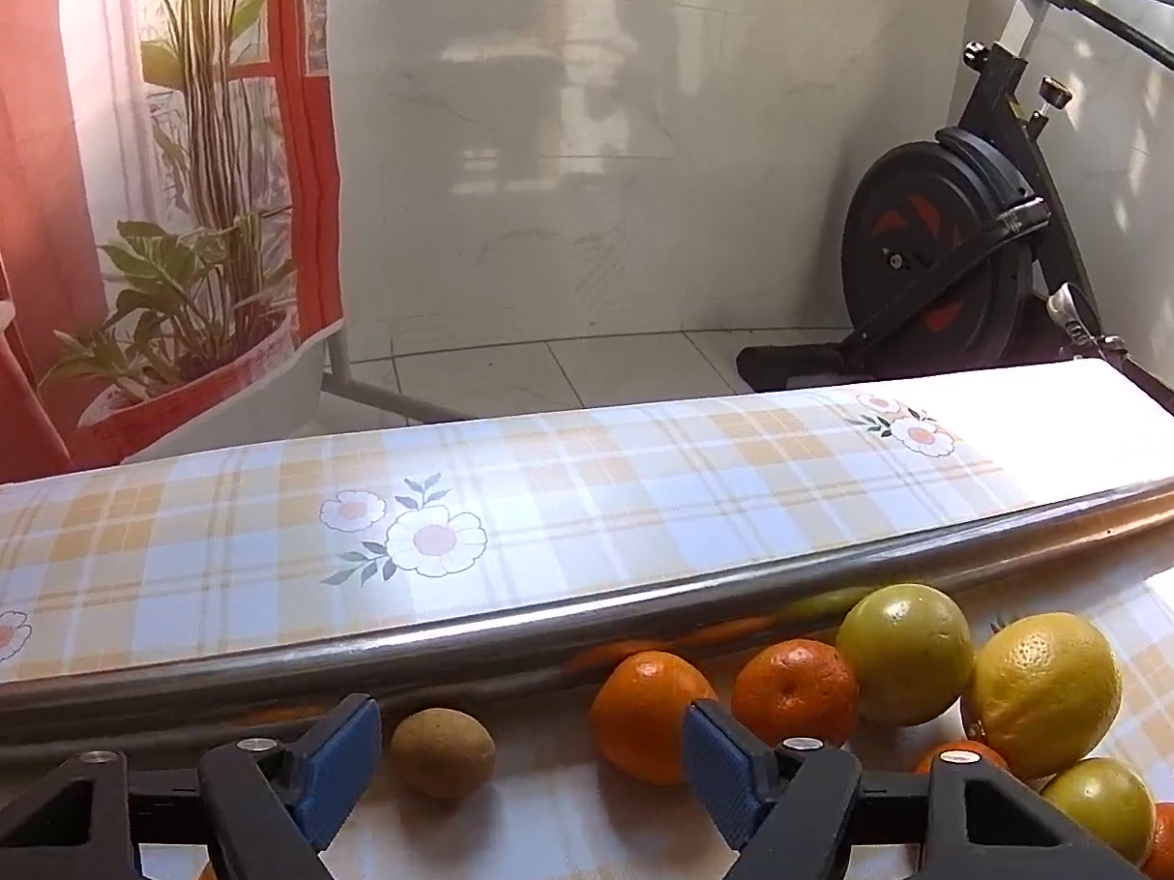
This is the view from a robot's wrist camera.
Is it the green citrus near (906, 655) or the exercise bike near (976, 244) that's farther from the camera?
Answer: the exercise bike
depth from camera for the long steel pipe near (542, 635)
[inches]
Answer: 8 inches
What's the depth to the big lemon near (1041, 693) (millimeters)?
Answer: 177 millimeters
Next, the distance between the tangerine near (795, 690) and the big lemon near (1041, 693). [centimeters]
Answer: 8 centimeters
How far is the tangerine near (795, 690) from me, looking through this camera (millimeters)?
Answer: 196 millimeters
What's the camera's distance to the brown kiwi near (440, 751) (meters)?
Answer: 0.19 meters
